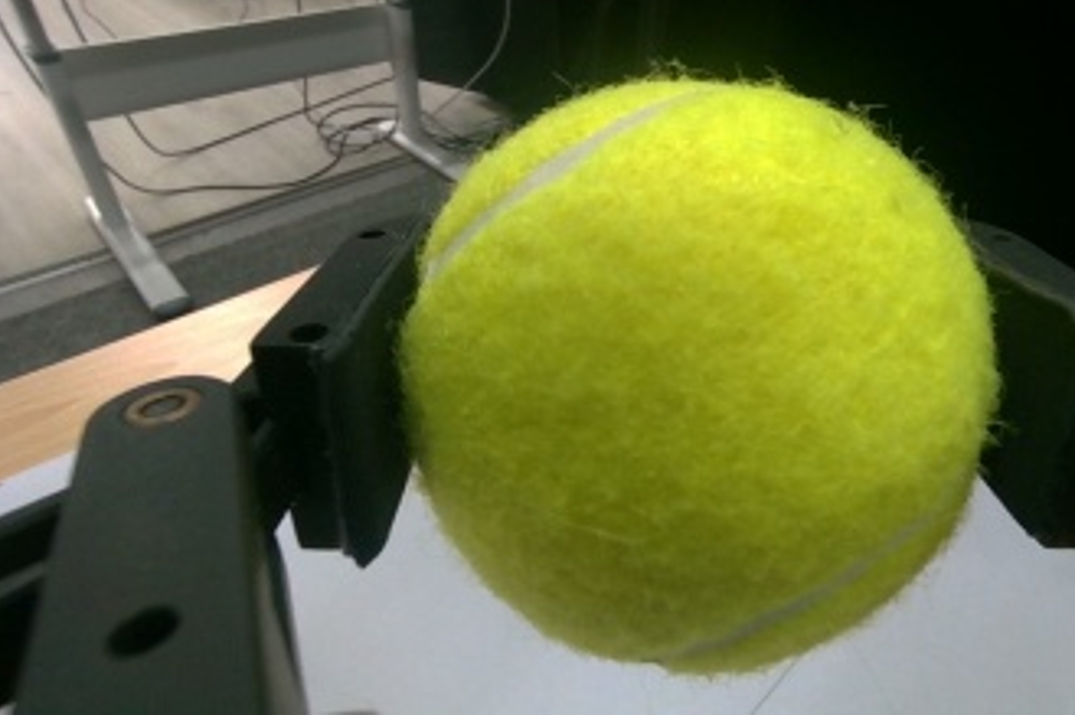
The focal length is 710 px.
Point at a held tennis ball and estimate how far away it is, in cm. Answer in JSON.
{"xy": [697, 364], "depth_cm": 7.0}
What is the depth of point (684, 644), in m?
0.078
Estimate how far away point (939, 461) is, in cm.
7.6
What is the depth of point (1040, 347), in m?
0.085
